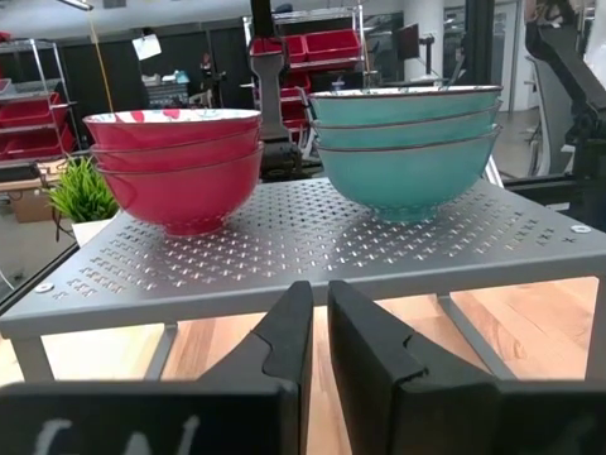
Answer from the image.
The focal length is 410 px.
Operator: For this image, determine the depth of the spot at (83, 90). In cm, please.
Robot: 432.7 centimetres
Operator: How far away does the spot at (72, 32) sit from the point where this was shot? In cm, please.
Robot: 418.9 centimetres
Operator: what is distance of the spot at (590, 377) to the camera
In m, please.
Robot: 0.239 metres
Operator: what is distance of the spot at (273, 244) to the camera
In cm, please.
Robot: 25.9 centimetres
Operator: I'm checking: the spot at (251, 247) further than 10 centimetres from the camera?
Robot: yes
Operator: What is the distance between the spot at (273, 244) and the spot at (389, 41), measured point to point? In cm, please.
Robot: 438.8 centimetres
